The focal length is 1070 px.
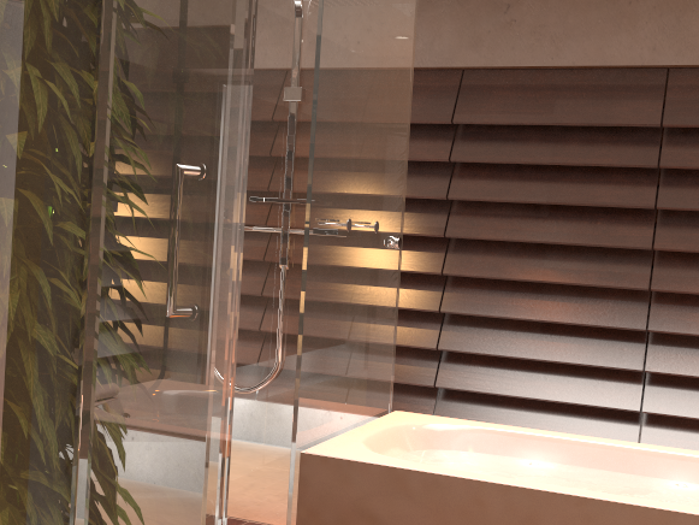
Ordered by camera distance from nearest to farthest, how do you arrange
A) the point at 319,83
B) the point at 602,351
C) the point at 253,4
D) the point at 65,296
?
the point at 65,296 → the point at 253,4 → the point at 319,83 → the point at 602,351

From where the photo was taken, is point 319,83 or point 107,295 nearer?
point 107,295

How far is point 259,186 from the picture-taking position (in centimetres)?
408

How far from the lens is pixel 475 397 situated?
5.44 meters

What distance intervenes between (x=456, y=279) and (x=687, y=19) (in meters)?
1.63

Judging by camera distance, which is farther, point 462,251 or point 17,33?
point 462,251

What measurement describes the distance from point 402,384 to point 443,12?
1.91 m

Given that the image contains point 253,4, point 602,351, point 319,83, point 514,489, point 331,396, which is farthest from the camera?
point 602,351

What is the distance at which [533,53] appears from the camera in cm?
532

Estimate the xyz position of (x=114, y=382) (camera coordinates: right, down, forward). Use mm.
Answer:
(-263, 134, 1179)

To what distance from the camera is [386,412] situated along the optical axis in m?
3.86

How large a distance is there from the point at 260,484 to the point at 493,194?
6.60 ft

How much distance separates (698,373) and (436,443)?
1.85 metres

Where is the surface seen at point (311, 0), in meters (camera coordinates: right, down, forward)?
(-0.15, -0.98, 4.00)

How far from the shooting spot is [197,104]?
1.32 metres

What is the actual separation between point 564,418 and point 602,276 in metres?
0.71

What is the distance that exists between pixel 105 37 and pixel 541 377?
14.5 feet

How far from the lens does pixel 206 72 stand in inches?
52.4

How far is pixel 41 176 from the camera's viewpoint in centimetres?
116

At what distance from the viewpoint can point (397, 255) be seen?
3855mm

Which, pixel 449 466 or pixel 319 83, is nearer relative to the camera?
pixel 319 83

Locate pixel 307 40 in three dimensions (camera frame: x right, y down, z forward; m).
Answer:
(-0.16, -0.83, 4.01)

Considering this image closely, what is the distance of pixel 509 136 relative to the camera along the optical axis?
5360mm
